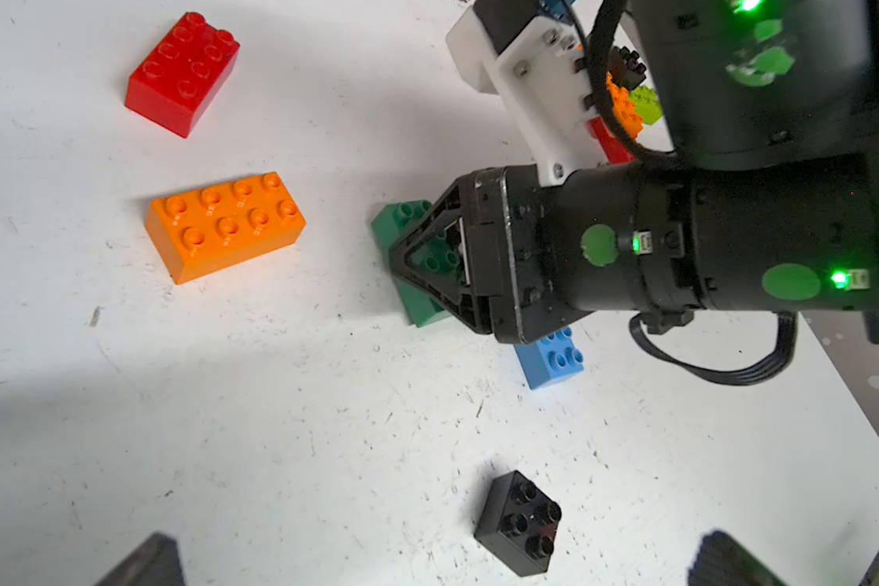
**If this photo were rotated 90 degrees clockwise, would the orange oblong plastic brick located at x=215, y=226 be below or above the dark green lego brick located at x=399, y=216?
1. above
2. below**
1.

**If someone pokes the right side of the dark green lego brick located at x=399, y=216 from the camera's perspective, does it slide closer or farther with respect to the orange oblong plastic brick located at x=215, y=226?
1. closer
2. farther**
1.

